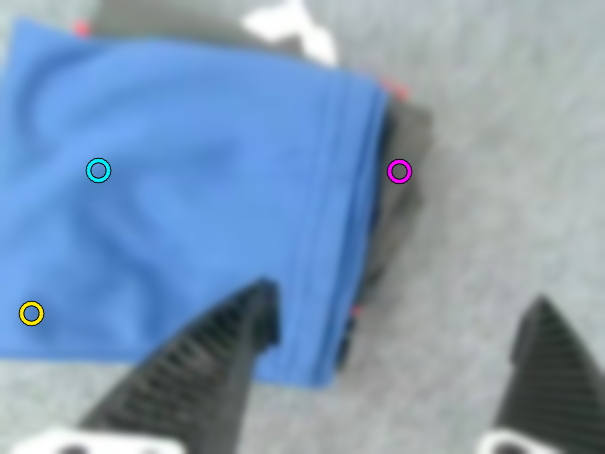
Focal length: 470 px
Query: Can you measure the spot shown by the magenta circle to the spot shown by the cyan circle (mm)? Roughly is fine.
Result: Around 123 mm.
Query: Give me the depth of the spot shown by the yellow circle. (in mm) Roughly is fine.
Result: Around 192 mm.
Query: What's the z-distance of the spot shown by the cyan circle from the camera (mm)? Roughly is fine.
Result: Around 190 mm.
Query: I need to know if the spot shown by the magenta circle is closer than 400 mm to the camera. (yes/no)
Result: Yes.
